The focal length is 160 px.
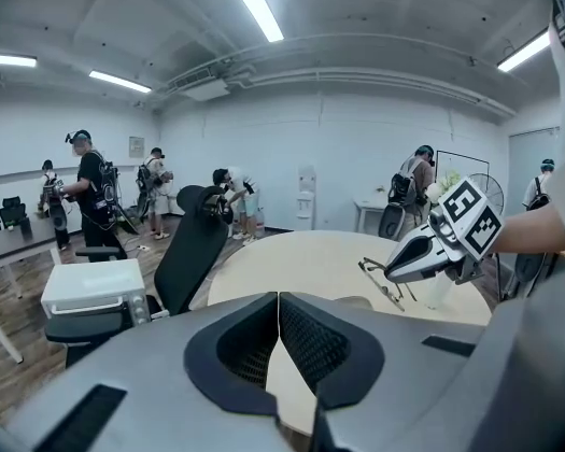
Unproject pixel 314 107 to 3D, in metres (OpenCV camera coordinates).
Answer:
(0.570, -2.000, 2.325)

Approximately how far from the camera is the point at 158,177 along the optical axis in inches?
81.77

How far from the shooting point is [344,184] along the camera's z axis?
2.56 meters

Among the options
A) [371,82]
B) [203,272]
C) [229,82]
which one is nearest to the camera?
[203,272]

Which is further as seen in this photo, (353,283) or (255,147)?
(255,147)

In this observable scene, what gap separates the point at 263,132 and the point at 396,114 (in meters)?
2.33

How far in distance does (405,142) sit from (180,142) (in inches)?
182.17

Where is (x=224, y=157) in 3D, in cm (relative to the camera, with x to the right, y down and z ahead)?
(-116.9, -137.6, 298.1)

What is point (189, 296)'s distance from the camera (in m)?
0.51

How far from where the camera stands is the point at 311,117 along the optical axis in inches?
94.08

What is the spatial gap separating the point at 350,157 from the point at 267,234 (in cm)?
193.9

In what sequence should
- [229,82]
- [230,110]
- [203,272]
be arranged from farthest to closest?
1. [230,110]
2. [229,82]
3. [203,272]

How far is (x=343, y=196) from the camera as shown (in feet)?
8.59

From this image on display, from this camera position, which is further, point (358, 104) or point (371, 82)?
point (358, 104)

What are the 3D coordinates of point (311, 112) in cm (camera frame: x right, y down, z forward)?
(51.3, -191.1, 236.3)

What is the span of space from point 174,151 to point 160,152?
4.499 feet

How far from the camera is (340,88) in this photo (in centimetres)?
213.0

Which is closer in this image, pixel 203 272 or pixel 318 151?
pixel 203 272

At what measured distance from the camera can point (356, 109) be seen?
7.111ft

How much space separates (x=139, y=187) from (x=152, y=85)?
7.316 ft

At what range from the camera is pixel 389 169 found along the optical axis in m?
2.30

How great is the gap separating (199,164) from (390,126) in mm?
3757

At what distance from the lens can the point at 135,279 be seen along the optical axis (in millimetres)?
496
